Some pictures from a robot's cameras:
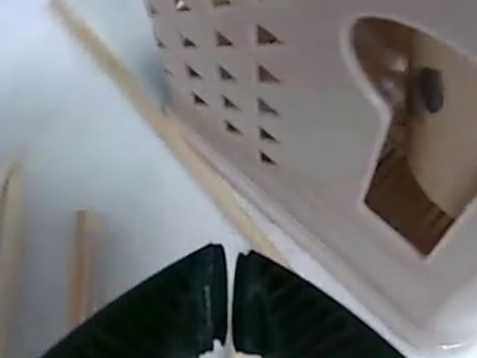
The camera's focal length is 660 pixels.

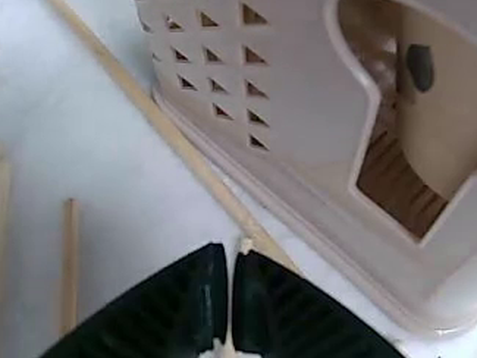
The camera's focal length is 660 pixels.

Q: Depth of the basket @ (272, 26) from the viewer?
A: 5.4 inches
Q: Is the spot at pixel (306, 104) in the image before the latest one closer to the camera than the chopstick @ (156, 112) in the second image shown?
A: Yes
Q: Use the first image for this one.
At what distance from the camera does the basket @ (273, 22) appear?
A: 5.5 inches
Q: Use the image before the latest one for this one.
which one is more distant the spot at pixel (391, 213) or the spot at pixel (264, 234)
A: The spot at pixel (264, 234)
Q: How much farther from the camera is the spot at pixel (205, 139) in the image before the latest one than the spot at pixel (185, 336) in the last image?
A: 4.7 inches
